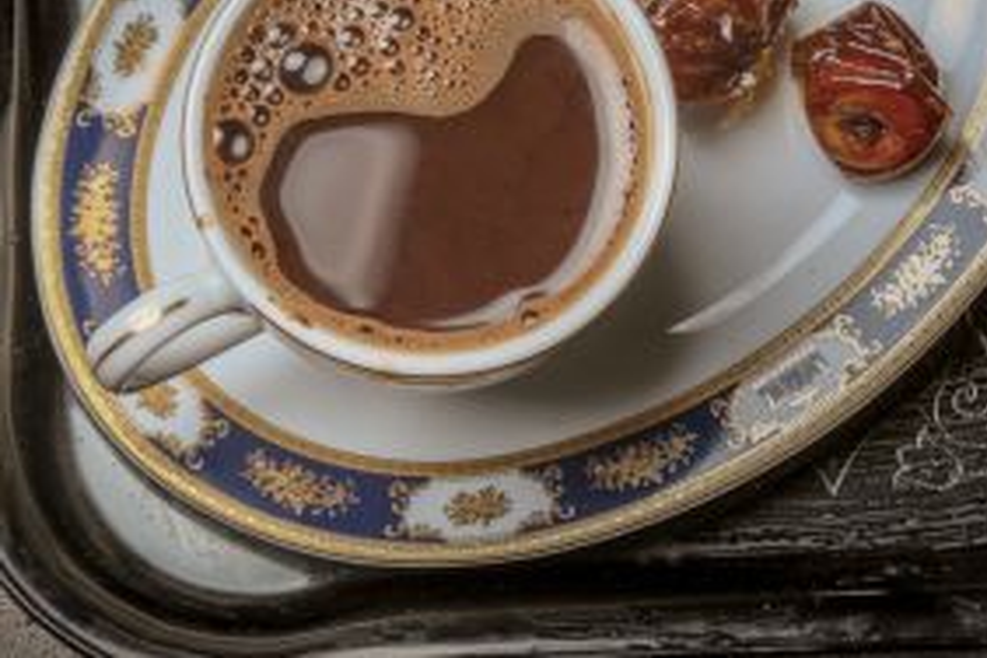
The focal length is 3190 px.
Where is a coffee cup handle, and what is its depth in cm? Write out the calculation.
Pixel: (169, 330)
Opposite edges: (92, 365), (243, 302)
Apparent span = √((243 - 92)² + (365 - 302)²) = 164 px
Real span ≈ 2.1 cm
Distance from the camera = focal length × real span / apparent span = 3190 × 2.1 / 164 = 40.8 cm
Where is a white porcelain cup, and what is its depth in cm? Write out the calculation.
Pixel: (257, 306)
Opposite edges: (103, 376), (649, 26)
Apparent span = √((649 - 103)² + (376 - 26)²) = 649 px
Real span ≈ 8.2 cm
Distance from the camera = focal length × real span / apparent span = 3190 × 8.2 / 649 = 40.3 cm
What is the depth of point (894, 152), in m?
0.438
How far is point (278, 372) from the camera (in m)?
0.440
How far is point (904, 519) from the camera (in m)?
0.453
